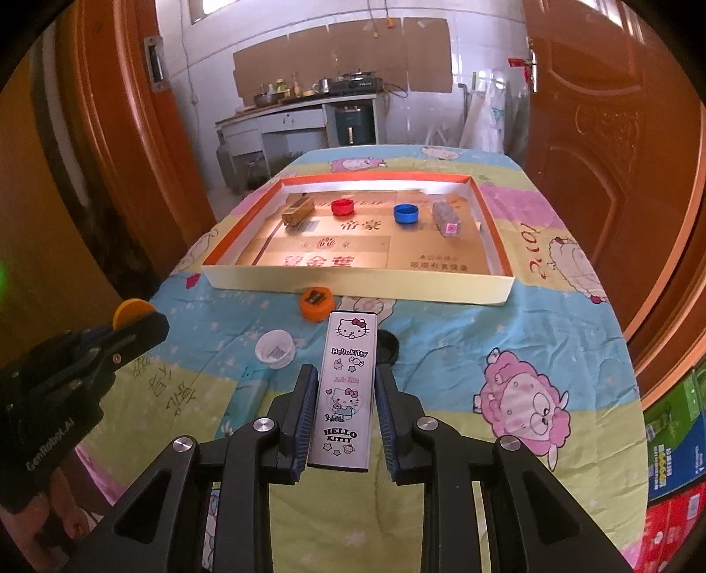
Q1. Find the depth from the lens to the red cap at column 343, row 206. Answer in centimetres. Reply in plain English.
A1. Relative to the camera, the red cap at column 343, row 206 sits at a depth of 33.5cm.

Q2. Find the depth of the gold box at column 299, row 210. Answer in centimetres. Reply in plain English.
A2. Relative to the camera, the gold box at column 299, row 210 sits at a depth of 33.7cm.

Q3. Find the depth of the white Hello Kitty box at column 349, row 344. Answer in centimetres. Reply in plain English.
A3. Relative to the camera, the white Hello Kitty box at column 349, row 344 sits at a depth of 12.8cm.

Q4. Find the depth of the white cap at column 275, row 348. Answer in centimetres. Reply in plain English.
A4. Relative to the camera, the white cap at column 275, row 348 sits at a depth of 20.1cm.

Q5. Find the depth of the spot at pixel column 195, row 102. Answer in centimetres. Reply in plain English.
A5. Relative to the camera, the spot at pixel column 195, row 102 sits at a depth of 185.3cm.

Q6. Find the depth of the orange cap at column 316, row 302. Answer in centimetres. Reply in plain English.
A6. Relative to the camera, the orange cap at column 316, row 302 sits at a depth of 22.9cm.

